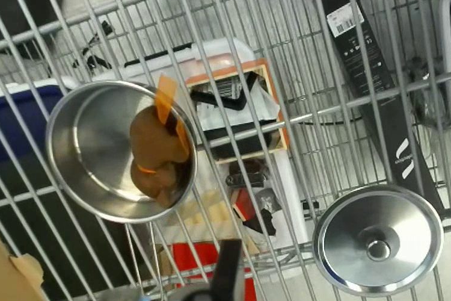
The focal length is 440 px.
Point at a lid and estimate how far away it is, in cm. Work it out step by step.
Position in the image: (378, 236)
Edges: (313, 240), (442, 240)
Size in the image = 442 - 313 = 129 px
Actual size ≈ 9.7 cm
Depth = focal length * actual size / size in the image = 440 * 9.7 / 129 = 33.1 cm
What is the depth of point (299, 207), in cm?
80.3
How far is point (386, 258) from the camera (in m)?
0.342
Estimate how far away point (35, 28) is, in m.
0.284
